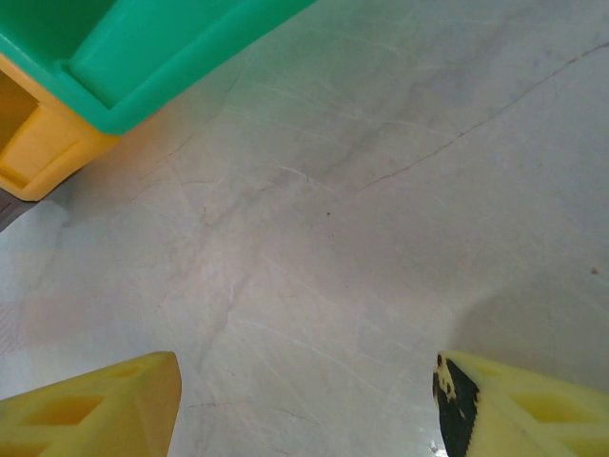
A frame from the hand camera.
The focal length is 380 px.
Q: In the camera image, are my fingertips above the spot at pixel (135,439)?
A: Yes.
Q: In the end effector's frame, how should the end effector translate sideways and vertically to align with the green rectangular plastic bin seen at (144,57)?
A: Move the gripper 4.9 centimetres to the left and 7.0 centimetres up.
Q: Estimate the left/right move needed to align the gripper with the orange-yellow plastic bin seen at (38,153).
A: 13.0 centimetres to the left, approximately.
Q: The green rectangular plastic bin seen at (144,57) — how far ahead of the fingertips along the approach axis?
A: Something like 5.6 centimetres.
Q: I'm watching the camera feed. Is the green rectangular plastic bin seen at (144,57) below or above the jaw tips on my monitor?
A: In the picture, the green rectangular plastic bin seen at (144,57) is above the jaw tips.
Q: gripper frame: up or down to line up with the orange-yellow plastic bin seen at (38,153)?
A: For pointing at the orange-yellow plastic bin seen at (38,153), the required vertical shift in the gripper's own frame is up.
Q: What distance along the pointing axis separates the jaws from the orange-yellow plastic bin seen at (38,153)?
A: 11.0 centimetres in the pointing direction.
